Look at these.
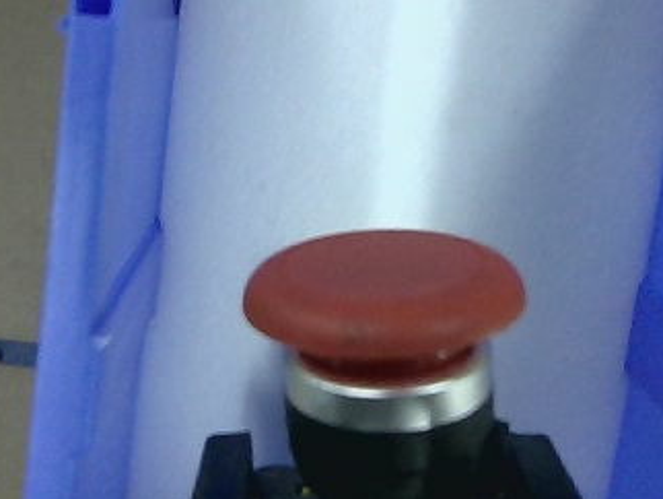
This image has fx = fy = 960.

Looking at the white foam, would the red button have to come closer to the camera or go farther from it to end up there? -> farther
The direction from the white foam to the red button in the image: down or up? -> down
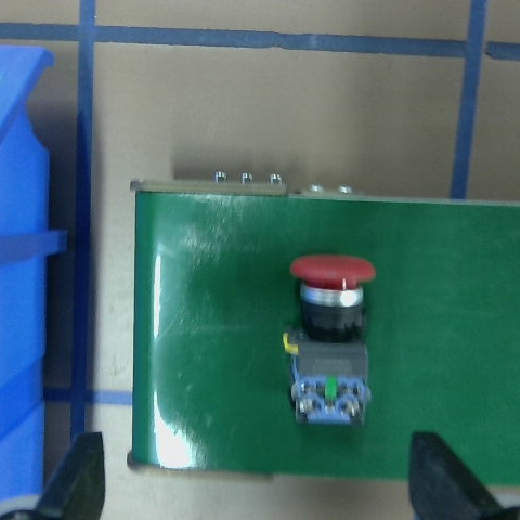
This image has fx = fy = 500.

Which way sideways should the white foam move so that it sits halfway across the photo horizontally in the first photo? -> left
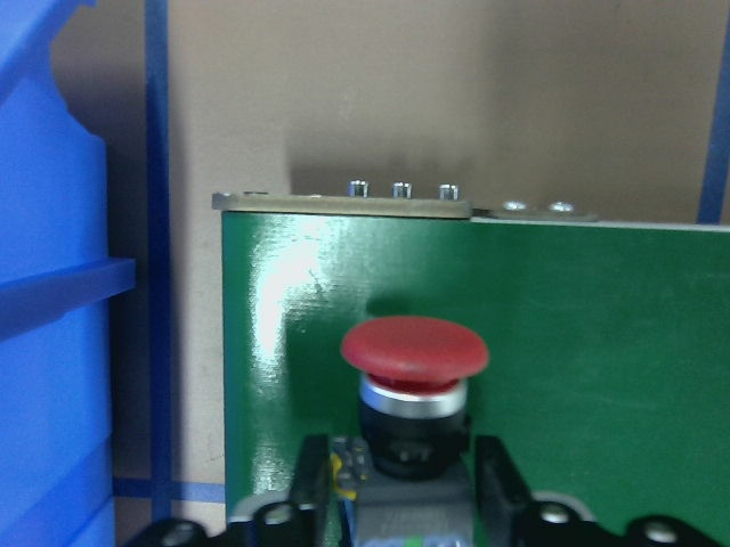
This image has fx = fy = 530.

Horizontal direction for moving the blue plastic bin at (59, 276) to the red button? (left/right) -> right
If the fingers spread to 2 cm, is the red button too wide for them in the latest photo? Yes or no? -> yes
